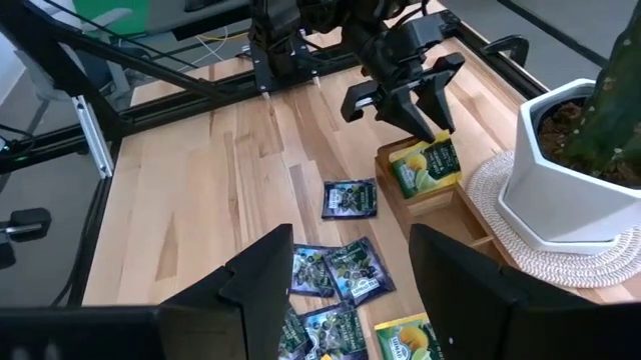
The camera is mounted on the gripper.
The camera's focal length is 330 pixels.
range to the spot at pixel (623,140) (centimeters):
25.0
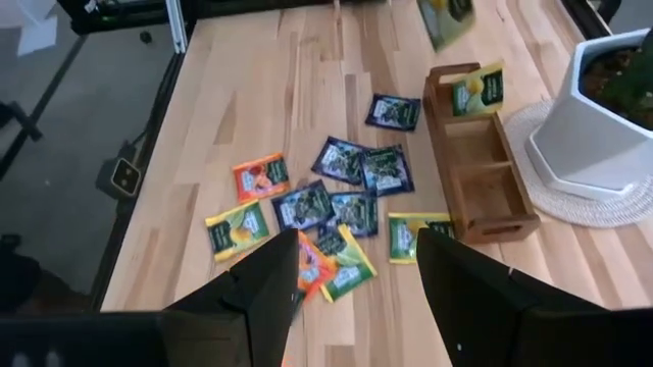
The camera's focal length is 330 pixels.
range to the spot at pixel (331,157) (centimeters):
48.1
